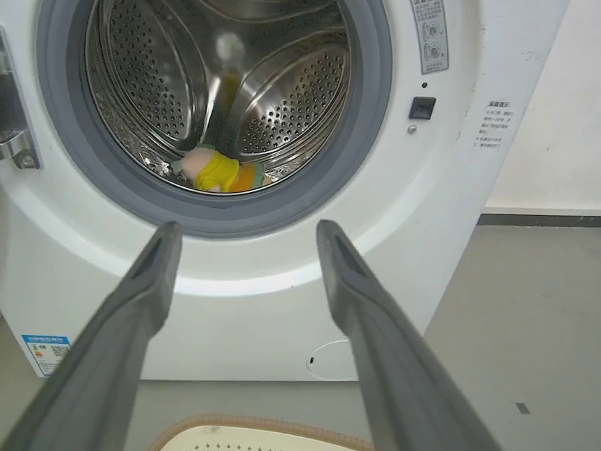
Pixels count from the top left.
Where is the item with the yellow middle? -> Inside the washing machine drum
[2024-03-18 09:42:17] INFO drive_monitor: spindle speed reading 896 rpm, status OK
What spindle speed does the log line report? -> 896 rpm
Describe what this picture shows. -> A robot's gripper is held in front of an open white front-loading washing machine with a small colourful item inside, on a grey floor.
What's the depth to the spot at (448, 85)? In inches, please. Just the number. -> 13.5
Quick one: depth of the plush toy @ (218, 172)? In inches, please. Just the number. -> 22.0
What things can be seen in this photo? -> A white washing machine, a colourful soft-looking item, two grey gripper fingers, part of a beige basket-like container, a grey floor and a pale wall.
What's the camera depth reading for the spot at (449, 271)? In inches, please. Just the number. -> 18.3
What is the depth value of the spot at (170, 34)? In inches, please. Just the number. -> 24.0
